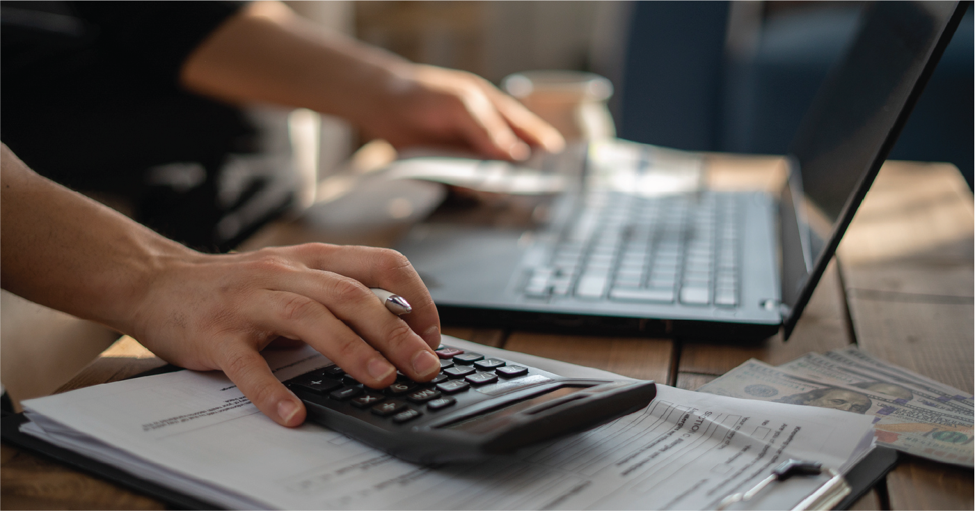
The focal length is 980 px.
Q: Tell me the distance from the camera to the black calculator.
(A) 0.475 metres
(B) 0.320 metres
A: (A)
Q: Tell me the distance from the camera to the laptop keyboard.
(A) 0.452 metres
(B) 2.157 metres
(C) 1.281 metres
(D) 0.760 metres
A: (D)
Q: Tell me the distance from the camera to the surface at [58, 211].
(A) 0.289 metres
(B) 0.586 metres
A: (B)
